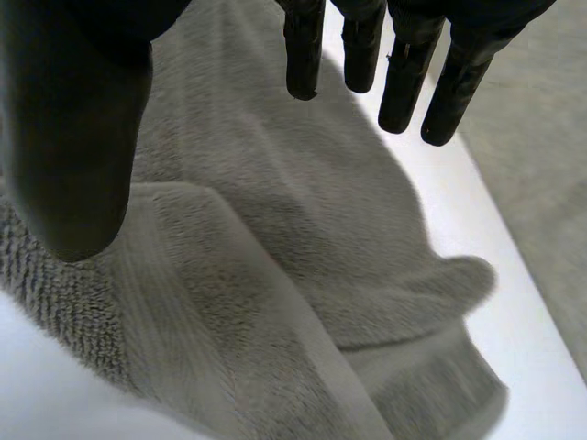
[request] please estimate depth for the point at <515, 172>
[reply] 59.3 centimeters
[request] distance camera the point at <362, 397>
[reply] 23.2 centimeters
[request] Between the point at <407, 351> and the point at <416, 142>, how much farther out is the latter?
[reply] 25.9 centimeters
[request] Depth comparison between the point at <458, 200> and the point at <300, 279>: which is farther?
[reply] the point at <458, 200>
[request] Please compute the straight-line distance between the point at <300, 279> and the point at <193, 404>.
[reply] 11.1 centimeters
